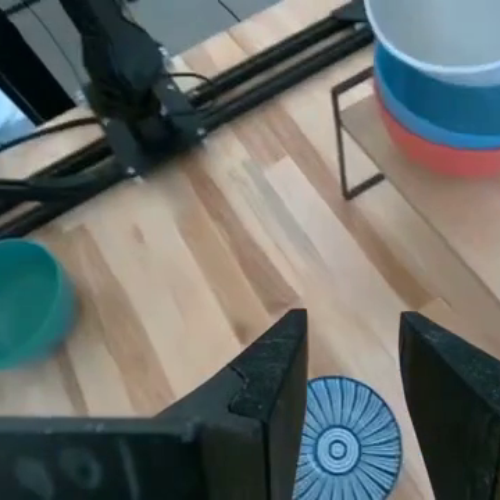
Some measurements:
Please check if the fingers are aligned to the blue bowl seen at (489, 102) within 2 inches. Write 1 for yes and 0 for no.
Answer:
0
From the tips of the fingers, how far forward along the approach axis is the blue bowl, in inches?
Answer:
10.1
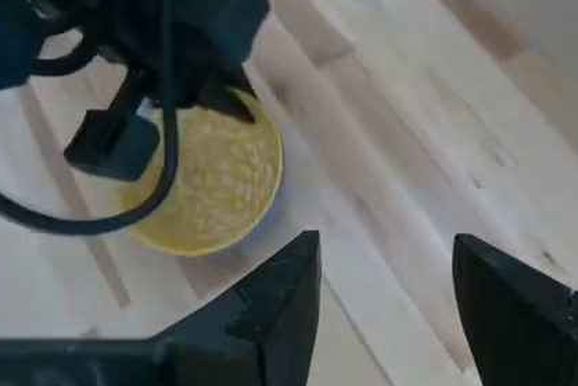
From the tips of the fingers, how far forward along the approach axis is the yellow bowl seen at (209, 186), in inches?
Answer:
9.2
